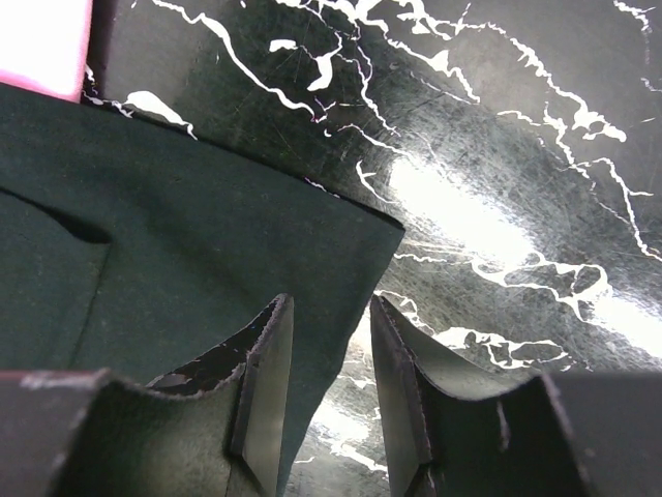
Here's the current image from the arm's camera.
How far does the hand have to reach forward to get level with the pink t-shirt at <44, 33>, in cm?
9 centimeters

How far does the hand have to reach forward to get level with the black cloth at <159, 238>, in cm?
6 centimeters

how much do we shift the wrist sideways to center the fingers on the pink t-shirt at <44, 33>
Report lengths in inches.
5 inches left

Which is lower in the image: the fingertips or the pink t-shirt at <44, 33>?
the fingertips

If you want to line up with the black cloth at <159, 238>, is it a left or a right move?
left

